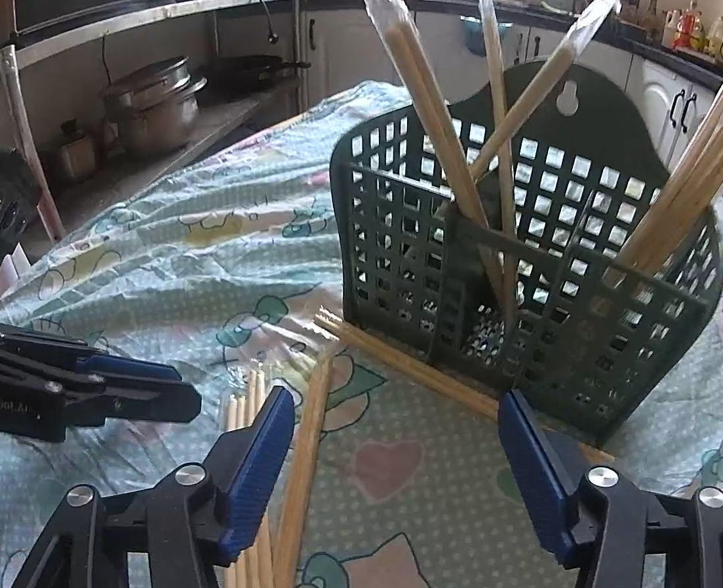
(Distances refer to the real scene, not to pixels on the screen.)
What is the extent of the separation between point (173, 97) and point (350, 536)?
90.2 cm

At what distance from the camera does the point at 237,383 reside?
0.219 meters

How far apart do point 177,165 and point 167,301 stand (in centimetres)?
69.8

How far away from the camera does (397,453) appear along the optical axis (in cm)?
18.6

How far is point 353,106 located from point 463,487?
0.548m

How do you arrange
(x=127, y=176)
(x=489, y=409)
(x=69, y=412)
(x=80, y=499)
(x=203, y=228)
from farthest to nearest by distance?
(x=127, y=176) → (x=203, y=228) → (x=489, y=409) → (x=69, y=412) → (x=80, y=499)

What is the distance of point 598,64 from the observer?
3.651ft

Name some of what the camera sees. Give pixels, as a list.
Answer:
- dark green slotted utensil basket (525, 285)

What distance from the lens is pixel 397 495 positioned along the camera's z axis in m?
0.170

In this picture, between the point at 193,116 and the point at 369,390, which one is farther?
the point at 193,116

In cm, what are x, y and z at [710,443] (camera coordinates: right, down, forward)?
(21.0, 9.2, 16.3)

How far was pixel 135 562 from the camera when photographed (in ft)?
0.451

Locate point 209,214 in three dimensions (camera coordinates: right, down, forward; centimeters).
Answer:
(-13.6, -7.0, 33.7)

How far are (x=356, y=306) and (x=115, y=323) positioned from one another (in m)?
0.177

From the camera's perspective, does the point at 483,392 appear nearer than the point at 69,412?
No

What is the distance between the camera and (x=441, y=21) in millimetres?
1163

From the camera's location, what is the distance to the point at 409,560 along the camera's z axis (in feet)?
0.480

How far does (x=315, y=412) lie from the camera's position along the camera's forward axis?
20.4 centimetres
